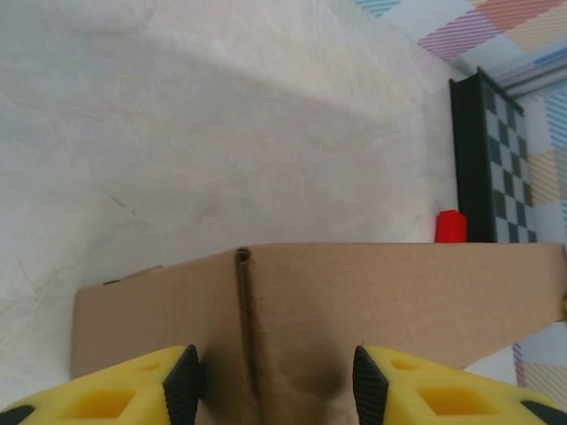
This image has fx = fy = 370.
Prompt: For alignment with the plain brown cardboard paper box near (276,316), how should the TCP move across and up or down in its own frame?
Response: Move 0.0 inches to the right and 0.6 inches up to align with the plain brown cardboard paper box.

